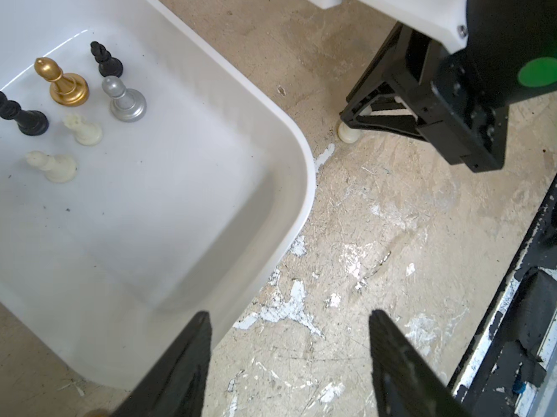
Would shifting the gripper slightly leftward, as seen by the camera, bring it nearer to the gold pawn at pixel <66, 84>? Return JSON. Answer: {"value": "yes"}
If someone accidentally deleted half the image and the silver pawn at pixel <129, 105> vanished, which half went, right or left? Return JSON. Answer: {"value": "left"}
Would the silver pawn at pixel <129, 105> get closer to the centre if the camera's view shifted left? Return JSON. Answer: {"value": "yes"}
